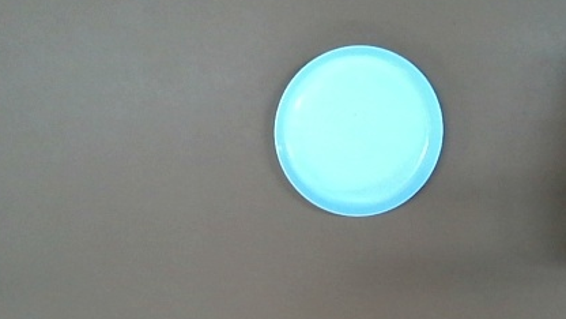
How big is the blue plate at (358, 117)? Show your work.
Real size: about 18.7 cm
Edges: (359, 45), (359, 216)
Size in pixels = 216 - 45 = 171 px
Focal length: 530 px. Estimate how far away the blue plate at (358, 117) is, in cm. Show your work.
Depth = focal length * real size / size in pixels = 530 * 18.7 / 171 = 58.0 cm
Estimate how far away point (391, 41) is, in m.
0.581
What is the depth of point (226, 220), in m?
0.621
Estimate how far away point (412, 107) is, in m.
0.586
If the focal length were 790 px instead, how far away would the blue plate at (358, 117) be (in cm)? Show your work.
Depth = focal length * real size / size in pixels = 790 * 18.7 / 171 = 86.4 cm
